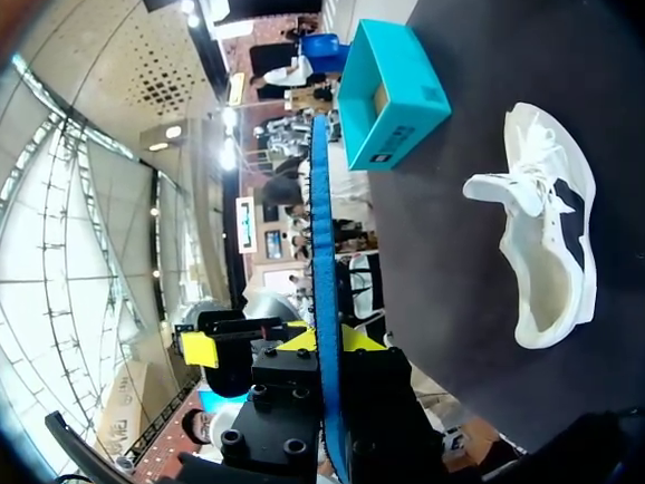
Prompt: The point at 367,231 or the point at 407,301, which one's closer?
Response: point at 407,301

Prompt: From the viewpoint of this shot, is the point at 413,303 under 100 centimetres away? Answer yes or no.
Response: Yes

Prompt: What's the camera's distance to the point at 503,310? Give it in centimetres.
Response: 29.9

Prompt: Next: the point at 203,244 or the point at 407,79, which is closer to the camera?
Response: point at 407,79

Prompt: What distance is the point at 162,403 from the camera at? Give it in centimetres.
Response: 334.2

